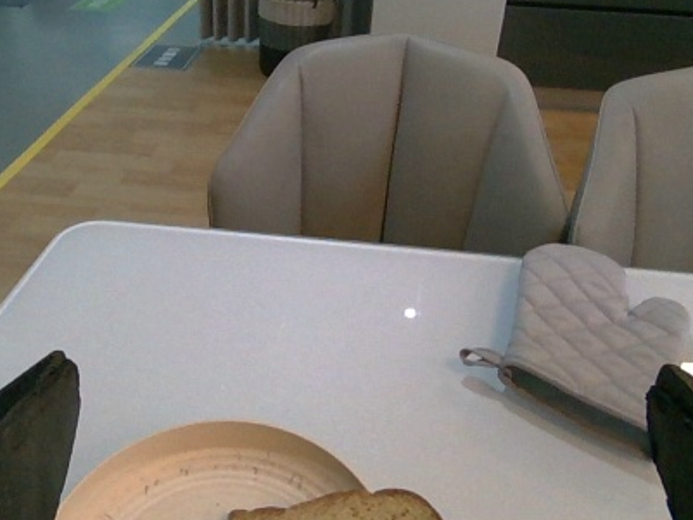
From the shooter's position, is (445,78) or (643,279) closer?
(643,279)

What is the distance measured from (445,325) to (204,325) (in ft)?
0.772

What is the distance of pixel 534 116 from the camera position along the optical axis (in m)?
0.878

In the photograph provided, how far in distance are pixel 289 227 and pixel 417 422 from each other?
1.569 ft

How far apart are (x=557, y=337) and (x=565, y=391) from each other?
2.73 inches

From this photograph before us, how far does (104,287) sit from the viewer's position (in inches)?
27.89

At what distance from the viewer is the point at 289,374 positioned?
616 mm

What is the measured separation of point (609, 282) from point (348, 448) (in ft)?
1.083

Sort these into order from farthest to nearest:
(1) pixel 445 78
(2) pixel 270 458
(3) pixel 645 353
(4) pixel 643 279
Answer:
(1) pixel 445 78 > (4) pixel 643 279 > (3) pixel 645 353 > (2) pixel 270 458

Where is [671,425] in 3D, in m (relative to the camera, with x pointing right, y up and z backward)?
(0.045, -0.023, -0.099)

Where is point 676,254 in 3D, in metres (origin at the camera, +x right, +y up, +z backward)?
(0.433, 0.008, -0.937)

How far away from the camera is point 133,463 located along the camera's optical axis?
19.06 inches

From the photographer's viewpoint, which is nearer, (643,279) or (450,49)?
(643,279)

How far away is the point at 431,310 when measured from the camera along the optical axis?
0.708m

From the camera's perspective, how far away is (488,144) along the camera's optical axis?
2.940 feet

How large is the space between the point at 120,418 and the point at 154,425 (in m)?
0.031

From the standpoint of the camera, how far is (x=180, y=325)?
2.182 ft

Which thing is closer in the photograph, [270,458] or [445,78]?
[270,458]

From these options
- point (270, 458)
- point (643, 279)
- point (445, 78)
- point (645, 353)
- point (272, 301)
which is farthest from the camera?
point (445, 78)

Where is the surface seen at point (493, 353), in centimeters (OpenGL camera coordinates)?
(13.0, -8.3, -62.9)

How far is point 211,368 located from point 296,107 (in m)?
0.437

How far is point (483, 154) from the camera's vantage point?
0.904 metres

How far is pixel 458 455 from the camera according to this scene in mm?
549
